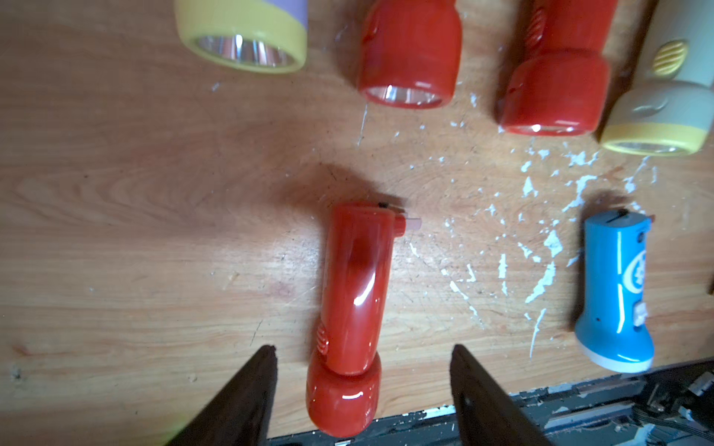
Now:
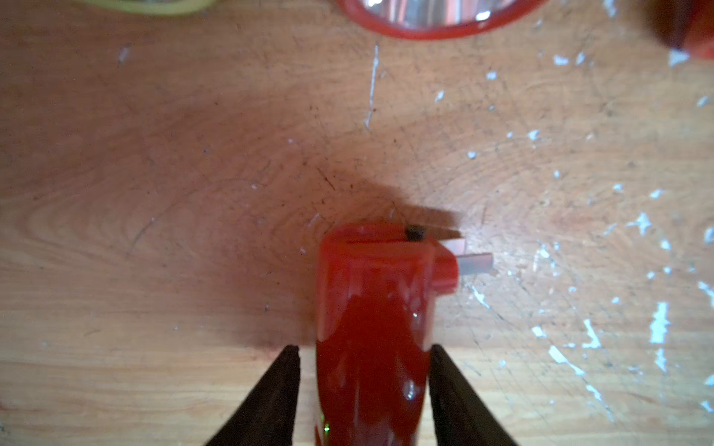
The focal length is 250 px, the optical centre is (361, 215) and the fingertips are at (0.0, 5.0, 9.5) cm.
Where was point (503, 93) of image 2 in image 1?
[427, 136]
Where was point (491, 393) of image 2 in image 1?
[419, 314]
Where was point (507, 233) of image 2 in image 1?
[428, 211]
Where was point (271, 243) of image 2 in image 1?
[292, 212]
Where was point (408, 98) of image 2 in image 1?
[381, 133]
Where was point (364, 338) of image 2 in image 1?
[358, 258]
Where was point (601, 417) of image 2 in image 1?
[477, 327]
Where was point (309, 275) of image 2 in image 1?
[315, 234]
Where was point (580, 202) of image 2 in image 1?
[463, 196]
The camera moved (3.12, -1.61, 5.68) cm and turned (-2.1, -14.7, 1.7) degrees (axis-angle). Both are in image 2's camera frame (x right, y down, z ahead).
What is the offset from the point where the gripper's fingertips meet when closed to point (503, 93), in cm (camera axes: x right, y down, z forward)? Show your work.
In image 1: (427, 136)
Lens distortion: small, but non-square pixels can throw off triangulation
Depth by eye: about 7.8 cm
Right of the camera: about 4.4 cm
Down from the camera: about -3.6 cm
From the fingertips = (right, down, depth) - fingertips = (4.4, -3.6, 7.8) - (0.0, 5.0, 9.5) = (4.4, -8.6, -1.7) cm
Between the fingers? no
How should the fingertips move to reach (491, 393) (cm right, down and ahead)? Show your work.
In image 1: (419, 314)
Lens distortion: small
With the camera's turn undone = (419, 314) rotated by (2.1, 14.7, -1.7) degrees = (494, 310)
Disparity in y = 310 - 393 = -83 px
Pixels from centre = 310 - 215 = 95 px
Depth = (focal length * move down - pixels from centre * move ahead) / disparity = (250 * (-1.61) - 95 * 5.68) / (-83) = (-402.5 - 539.6) / (-83) = -942.1 / (-83) = 11.4 cm
Right of the camera: about 6.0 cm
Down from the camera: about 7.6 cm
From the fingertips = (right, down, depth) - fingertips = (6.0, 7.6, 11.4) - (0.0, 5.0, 9.5) = (6.0, 2.6, 1.9) cm
Between the fingers? no
